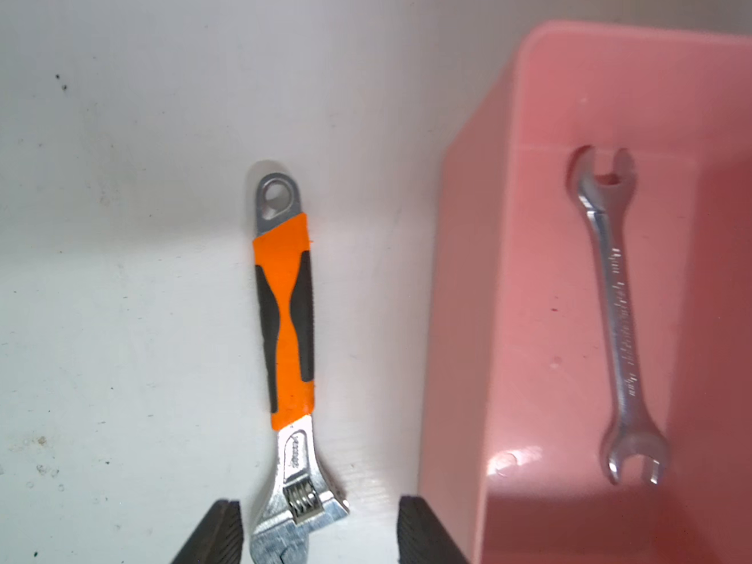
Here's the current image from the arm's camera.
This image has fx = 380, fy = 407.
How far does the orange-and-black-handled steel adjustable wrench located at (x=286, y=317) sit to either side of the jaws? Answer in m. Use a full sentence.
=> Lining my fingers up with the orange-and-black-handled steel adjustable wrench located at (x=286, y=317) takes a sideways move of 0.018 meters to the left.
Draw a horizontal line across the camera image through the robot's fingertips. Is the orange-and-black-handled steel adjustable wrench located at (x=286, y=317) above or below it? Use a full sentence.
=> In the camera image, the orange-and-black-handled steel adjustable wrench located at (x=286, y=317) is above the robot's fingertips.
